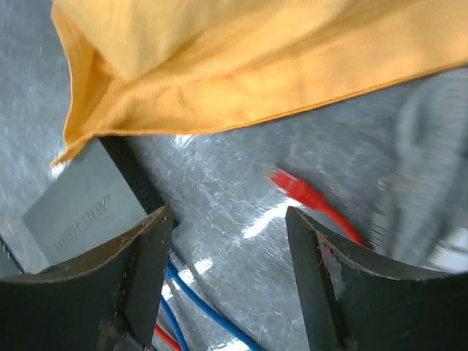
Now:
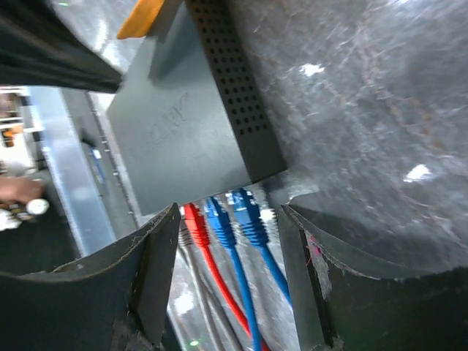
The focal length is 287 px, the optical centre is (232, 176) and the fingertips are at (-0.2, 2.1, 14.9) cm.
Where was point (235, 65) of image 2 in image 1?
[137, 174]
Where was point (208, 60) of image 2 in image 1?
[121, 172]
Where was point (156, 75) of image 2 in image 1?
[81, 186]
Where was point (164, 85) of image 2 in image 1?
[88, 191]
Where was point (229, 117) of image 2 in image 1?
[141, 203]
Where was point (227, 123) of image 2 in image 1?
[140, 206]
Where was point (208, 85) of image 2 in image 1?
[124, 186]
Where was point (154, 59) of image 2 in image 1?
[78, 176]
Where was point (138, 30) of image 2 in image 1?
[67, 159]
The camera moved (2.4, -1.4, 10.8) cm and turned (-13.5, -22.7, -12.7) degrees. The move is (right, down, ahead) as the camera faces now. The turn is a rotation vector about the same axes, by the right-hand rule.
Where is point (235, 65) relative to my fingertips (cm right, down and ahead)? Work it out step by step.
Match in image 1: (137, 174)
Lens distortion: small
Corrected for the turn = (137, 174) rotated by (13.5, 22.7, 12.7) degrees = (263, 98)
Disparity in y = 98 - 65 = 33 px
Pixels from centre = 98 - 176 = -78 px
Depth = (focal length * move down - pixels from centre * move ahead) / disparity = (287 * (-1.4) - (-78) * 10.8) / 33 = (-401.8 - (-842.4)) / 33 = 440.6 / 33 = 13.4 cm
Right of the camera = (x - centre x) * depth / focal length = (235 - 232) * 13.4 / 287 = 0.1 cm
Down from the camera = (y - centre y) * depth / focal length = (65 - 176) * 13.4 / 287 = -5.2 cm
From the fingertips = (right, down, depth) - fingertips = (0.1, -5.2, 13.4) - (-0.2, 2.1, 14.9) = (0.3, -7.3, -1.5) cm
Is that point where the fingertips would close? no
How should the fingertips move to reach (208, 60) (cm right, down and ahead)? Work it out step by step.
Match in image 1: (121, 172)
Lens distortion: small
Corrected for the turn = (121, 172) rotated by (13.5, 22.7, 12.7) degrees = (249, 94)
Disparity in x = 249 - 208 = 41 px
Pixels from centre = 249 - 232 = 17 px
Depth = (focal length * move right - pixels from centre * move ahead) / disparity = (287 * 2.4 - 17 * 10.8) / 41 = (688.8 - 183.6) / 41 = 505.2 / 41 = 12.3 cm
Right of the camera = (x - centre x) * depth / focal length = (208 - 232) * 12.3 / 287 = -1.0 cm
Down from the camera = (y - centre y) * depth / focal length = (60 - 176) * 12.3 / 287 = -5.0 cm
From the fingertips = (right, down, depth) - fingertips = (-1.0, -5.0, 12.3) - (-0.2, 2.1, 14.9) = (-0.8, -7.1, -2.6) cm
Is that point where the fingertips would close? no
